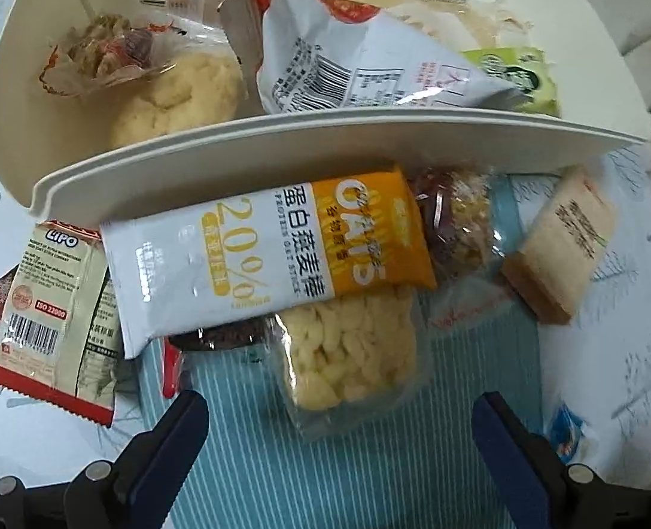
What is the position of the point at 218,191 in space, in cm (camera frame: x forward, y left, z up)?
(14.0, 4.2, 2.9)

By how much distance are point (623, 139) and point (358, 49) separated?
14.2 cm

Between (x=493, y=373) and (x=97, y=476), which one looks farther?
(x=493, y=373)

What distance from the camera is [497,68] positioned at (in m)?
0.161

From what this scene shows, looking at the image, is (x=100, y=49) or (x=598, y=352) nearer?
(x=100, y=49)

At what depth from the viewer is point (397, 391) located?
15.5 cm

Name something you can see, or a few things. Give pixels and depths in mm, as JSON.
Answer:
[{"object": "orange-and-white oat bar", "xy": [273, 251], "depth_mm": 128}, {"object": "tan cracker pack", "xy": [566, 245], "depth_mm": 202}, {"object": "striped teal mat", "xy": [350, 520], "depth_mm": 164}, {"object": "white bin", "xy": [338, 143], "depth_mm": 119}, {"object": "red-edged Lipo packet", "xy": [51, 311], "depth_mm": 129}]

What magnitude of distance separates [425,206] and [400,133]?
2.17 inches

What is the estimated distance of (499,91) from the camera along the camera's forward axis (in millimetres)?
108

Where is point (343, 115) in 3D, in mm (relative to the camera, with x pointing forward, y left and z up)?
(101, -5, 43)

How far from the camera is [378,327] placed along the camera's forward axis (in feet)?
0.494

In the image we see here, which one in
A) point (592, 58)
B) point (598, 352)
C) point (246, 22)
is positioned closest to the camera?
point (246, 22)

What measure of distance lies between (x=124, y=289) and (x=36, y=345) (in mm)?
57

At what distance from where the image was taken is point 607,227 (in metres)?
0.216

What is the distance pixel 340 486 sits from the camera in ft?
0.547

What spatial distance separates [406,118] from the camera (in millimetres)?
106

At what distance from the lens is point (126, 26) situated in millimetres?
135

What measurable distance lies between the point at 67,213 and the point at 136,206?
0.028m
